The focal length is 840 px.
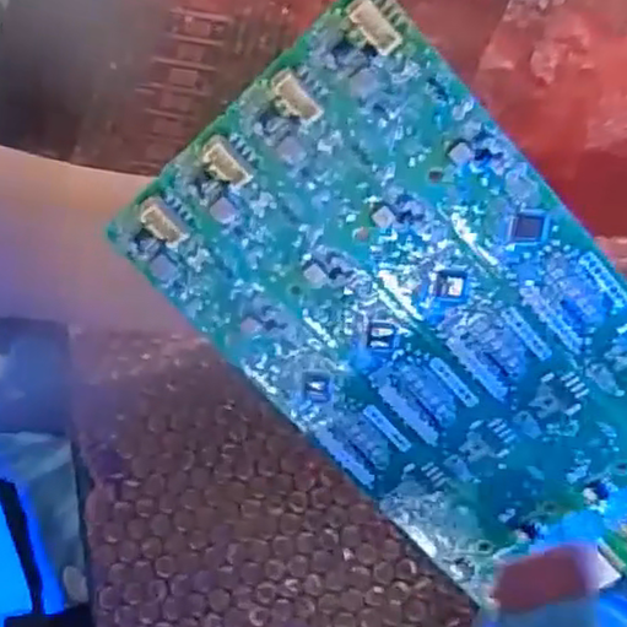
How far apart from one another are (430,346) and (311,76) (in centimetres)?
8.6

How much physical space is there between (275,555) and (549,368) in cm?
19.4

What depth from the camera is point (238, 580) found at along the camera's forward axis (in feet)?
1.29

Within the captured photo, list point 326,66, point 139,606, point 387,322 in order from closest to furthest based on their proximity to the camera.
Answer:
1. point 326,66
2. point 387,322
3. point 139,606

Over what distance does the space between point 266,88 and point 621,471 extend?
0.16 metres

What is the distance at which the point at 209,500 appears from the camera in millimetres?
403

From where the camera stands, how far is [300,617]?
389mm

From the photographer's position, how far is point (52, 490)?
388 millimetres

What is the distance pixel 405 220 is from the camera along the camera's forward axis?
237mm

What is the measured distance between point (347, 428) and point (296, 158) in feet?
0.29

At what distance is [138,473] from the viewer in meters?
0.40

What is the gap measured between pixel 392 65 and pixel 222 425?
234 mm

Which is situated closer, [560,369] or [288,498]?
[560,369]

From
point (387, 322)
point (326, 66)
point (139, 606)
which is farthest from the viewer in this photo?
point (139, 606)

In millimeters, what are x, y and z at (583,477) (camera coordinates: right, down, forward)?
(84, 52, 272)

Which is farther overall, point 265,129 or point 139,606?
point 139,606

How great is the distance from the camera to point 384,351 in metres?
0.26

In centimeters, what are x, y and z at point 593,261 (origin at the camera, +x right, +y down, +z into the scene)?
(7.6, -1.4, 24.1)

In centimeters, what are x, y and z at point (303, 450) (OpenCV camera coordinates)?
(-0.5, 6.8, 41.4)

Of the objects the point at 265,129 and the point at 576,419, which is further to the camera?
the point at 576,419

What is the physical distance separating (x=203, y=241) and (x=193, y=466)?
0.627 ft

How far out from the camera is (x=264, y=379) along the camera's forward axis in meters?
0.26

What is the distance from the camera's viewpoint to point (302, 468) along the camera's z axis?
41.1 centimetres
